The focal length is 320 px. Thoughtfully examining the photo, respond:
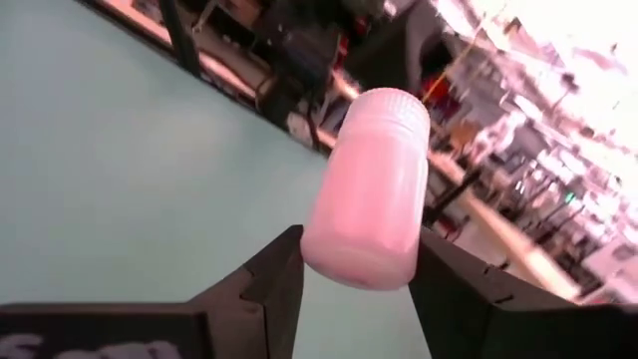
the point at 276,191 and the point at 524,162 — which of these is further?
the point at 524,162

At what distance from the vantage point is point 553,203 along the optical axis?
3575mm

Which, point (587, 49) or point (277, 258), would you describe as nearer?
point (277, 258)

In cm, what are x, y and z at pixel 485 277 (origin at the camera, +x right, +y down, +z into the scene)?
(3.5, 2.0, 6.7)

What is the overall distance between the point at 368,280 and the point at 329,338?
0.214 m

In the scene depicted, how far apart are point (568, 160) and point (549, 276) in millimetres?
4109

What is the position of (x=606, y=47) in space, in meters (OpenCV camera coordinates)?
(3.051, -1.426, 3.417)

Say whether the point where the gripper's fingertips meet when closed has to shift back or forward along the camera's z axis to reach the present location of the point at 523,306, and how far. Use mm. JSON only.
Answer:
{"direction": "back", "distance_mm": 54}

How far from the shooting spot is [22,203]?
0.186 metres

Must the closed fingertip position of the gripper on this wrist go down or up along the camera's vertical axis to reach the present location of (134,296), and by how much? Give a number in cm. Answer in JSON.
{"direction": "down", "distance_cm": 5.0}

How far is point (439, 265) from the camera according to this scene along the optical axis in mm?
77

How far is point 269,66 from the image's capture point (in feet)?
1.640

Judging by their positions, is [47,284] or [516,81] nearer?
[47,284]

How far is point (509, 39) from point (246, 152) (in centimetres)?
462.0

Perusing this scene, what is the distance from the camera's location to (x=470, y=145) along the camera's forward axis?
317.8 centimetres

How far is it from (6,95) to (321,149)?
1.388ft

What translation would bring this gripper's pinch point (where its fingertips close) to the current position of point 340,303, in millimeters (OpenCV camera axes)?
(9, 103, 209)

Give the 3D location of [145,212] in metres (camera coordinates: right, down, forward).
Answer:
(-0.132, 0.024, 0.241)

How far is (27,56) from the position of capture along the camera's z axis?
0.909 feet

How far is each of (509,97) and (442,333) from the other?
472.6cm

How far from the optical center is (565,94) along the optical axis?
371.7 cm

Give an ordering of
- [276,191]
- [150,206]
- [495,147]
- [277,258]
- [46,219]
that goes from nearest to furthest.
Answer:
[277,258], [46,219], [150,206], [276,191], [495,147]

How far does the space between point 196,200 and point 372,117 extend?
0.227 meters

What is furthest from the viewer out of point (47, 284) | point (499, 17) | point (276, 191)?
point (499, 17)

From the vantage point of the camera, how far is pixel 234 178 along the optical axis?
35.6 cm

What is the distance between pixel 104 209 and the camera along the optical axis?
0.219 m

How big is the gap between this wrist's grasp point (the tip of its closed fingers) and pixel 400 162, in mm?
30
